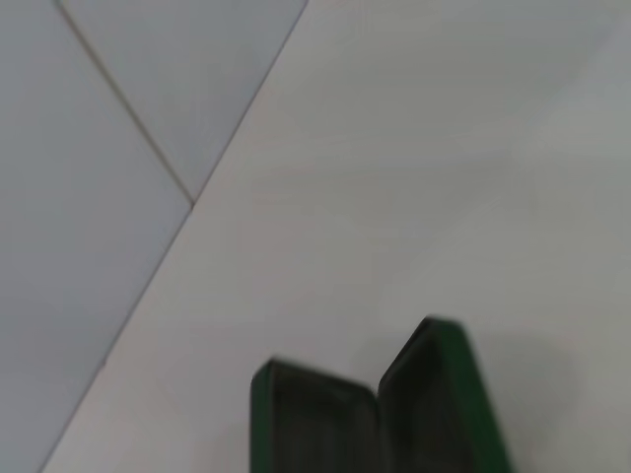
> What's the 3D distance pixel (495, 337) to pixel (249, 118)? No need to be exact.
The 3D distance between pixel (495, 337) and pixel (249, 118) comes to 29cm.
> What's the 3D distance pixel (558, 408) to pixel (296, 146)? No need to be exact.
The 3D distance between pixel (558, 408) and pixel (296, 146) comes to 27cm.
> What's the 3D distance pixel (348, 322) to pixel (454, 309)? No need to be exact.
The 3D distance between pixel (348, 322) and pixel (454, 309) comes to 6cm.
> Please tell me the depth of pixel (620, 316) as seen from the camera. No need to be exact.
In camera coordinates, pixel (620, 316) has a depth of 29cm.
